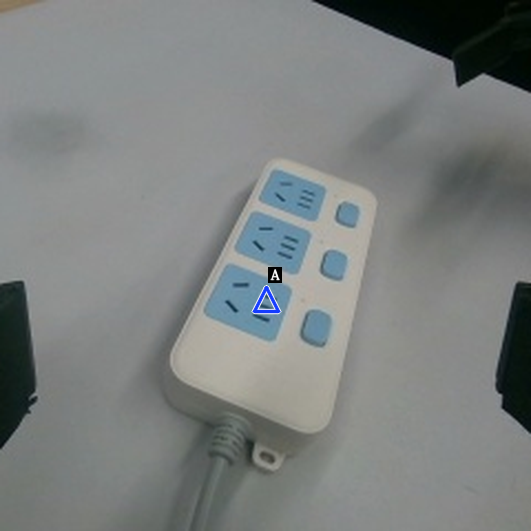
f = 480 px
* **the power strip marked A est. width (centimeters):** 6.9
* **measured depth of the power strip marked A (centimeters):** 22.5
